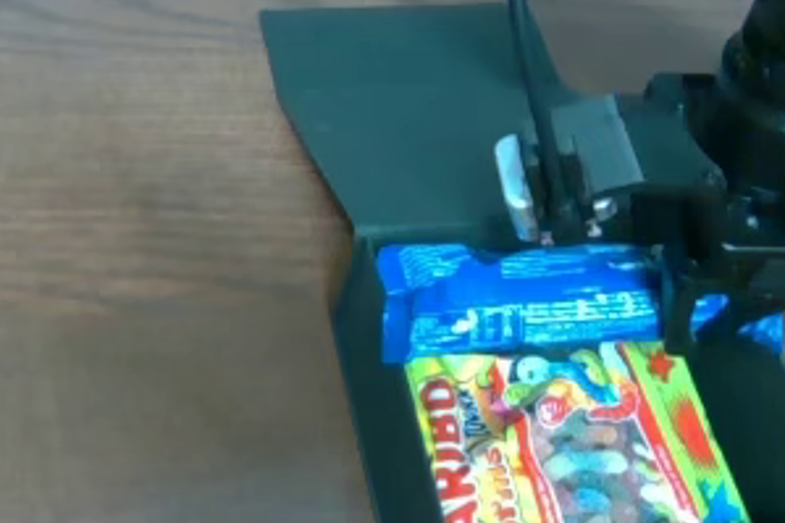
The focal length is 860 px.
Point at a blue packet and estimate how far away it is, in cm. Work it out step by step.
Location: (473, 300)
Endpoints: (386, 304), (651, 288)
Size in the image = √((651 − 386)² + (304 − 288)²) = 265 px
Real size ≈ 11.8 cm
Distance from the camera = focal length × real size ÷ size in the image = 860 × 11.8 ÷ 265 = 38.3 cm
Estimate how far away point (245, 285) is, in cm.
47.9
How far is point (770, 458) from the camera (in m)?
0.41
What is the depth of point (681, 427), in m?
0.42
